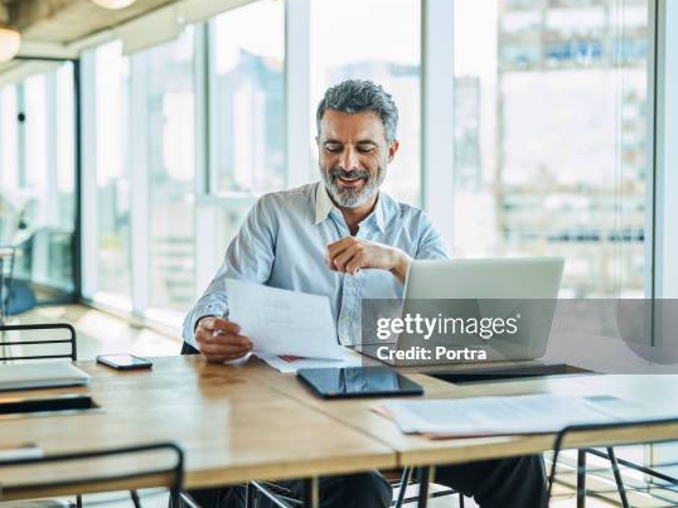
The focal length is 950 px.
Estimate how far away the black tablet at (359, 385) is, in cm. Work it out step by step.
Opposite edges: (302, 383), (412, 380)
Physical span across the view: about 22.7 cm
Span in pixels = sqrt((412 - 302)^2 + (383 - 380)^2) = 110 px
Depth = focal length * physical span / span in pixels = 950 * 22.7 / 110 = 196.0 cm
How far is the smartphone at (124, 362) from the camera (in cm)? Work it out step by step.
Opposite edges: (95, 362), (151, 362)
Physical span across the view: about 13.3 cm
Span in pixels = 151 - 95 = 56 px
Depth = focal length * physical span / span in pixels = 950 * 13.3 / 56 = 225.6 cm
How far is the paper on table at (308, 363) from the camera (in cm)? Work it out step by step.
Opposite edges: (265, 363), (362, 358)
Physical span across the view: about 22.9 cm
Span in pixels = sqrt((362 - 265)^2 + (363 - 358)^2) = 97 px
Depth = focal length * physical span / span in pixels = 950 * 22.9 / 97 = 224.3 cm
